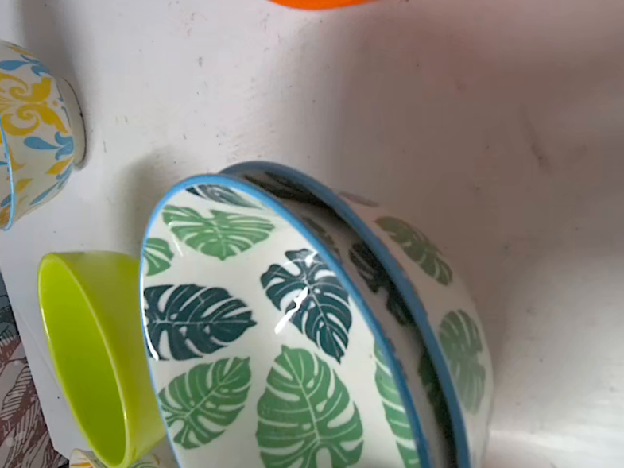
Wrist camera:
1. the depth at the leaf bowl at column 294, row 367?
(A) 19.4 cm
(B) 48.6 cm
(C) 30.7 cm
A
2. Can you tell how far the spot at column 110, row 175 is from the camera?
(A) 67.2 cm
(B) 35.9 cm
B
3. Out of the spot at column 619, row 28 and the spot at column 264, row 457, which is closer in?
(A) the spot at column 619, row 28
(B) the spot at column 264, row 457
A
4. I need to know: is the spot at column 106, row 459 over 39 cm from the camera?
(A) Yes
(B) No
B
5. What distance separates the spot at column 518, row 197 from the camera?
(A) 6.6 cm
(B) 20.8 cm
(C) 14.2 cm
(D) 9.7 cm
C
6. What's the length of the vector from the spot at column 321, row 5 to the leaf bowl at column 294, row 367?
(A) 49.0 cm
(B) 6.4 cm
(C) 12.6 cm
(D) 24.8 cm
C
